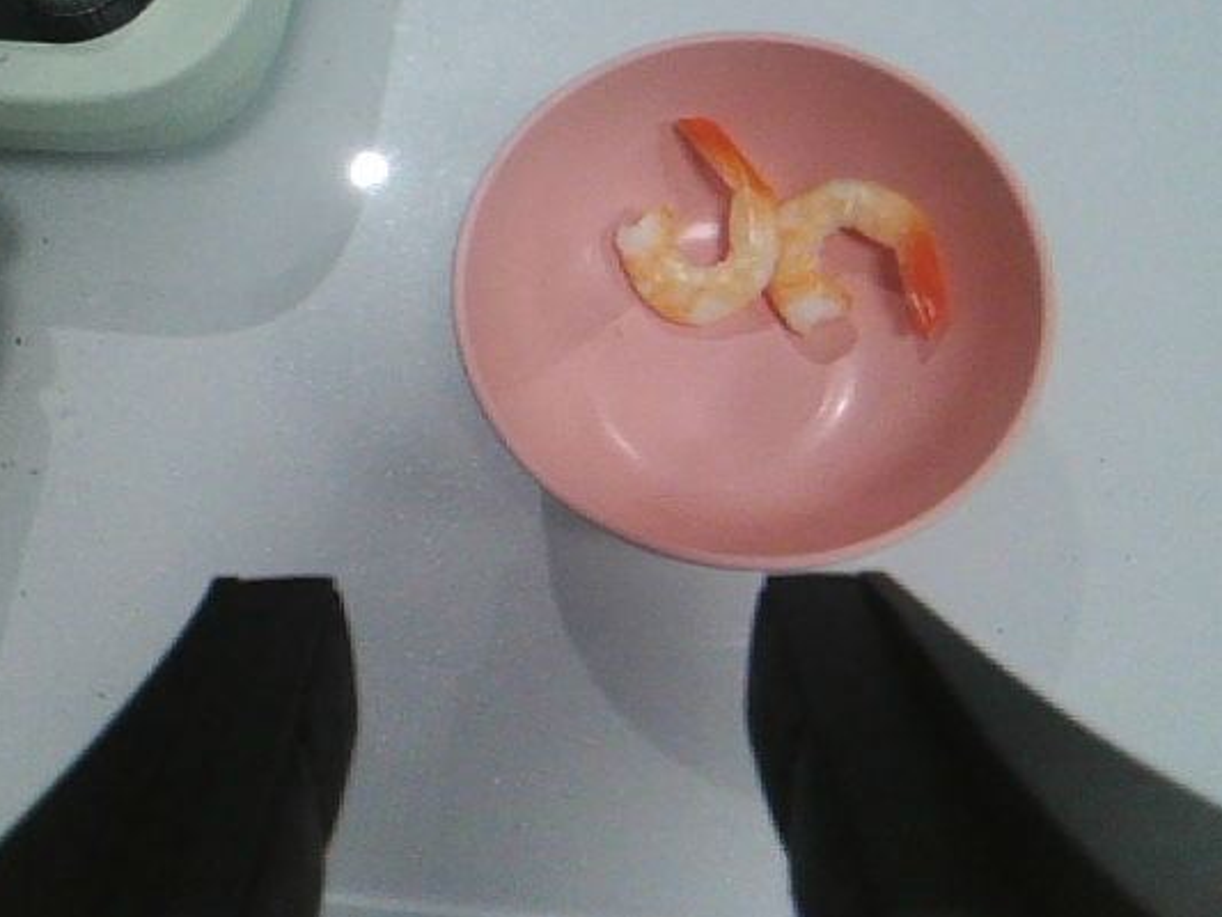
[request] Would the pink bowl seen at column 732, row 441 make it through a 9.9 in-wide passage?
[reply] Yep
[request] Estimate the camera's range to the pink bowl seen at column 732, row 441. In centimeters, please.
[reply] ~29.3 cm
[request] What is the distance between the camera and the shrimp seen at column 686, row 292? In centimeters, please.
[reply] ~30.0 cm
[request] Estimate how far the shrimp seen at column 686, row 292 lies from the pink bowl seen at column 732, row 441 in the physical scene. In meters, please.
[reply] ~0.041 m
